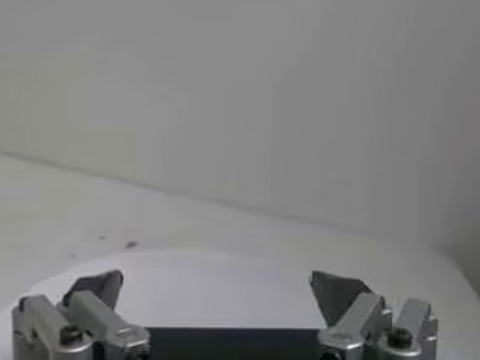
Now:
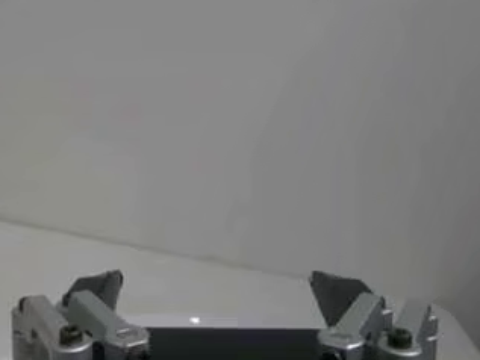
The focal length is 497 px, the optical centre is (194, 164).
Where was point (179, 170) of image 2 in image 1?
[197, 116]
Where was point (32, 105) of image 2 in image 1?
[53, 46]
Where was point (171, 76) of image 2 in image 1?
[193, 21]
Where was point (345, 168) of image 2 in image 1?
[362, 121]
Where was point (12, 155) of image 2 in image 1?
[33, 95]
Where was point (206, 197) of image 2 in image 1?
[222, 144]
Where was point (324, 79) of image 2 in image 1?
[347, 30]
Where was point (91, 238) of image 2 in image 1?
[108, 179]
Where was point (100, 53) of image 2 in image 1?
out of view
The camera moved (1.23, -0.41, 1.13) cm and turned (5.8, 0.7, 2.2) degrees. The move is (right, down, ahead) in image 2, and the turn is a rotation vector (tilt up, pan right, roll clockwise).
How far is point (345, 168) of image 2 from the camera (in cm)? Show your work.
Same point in image 1: (362, 121)
Lens distortion: small
Corrected for the turn = (362, 121) rotated by (-5.8, -0.7, -2.2) degrees = (354, 165)
Shift in x = 354 - 345 = 9 px, too small to triangulate
Depth by eye ~ 54.3 cm
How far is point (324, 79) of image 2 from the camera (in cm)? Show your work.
Same point in image 1: (347, 30)
Lens distortion: small
Corrected for the turn = (347, 30) rotated by (-5.8, -0.7, -2.2) degrees = (333, 78)
Shift in x = 333 - 324 = 9 px, too small to triangulate
Depth by eye ~ 52.8 cm
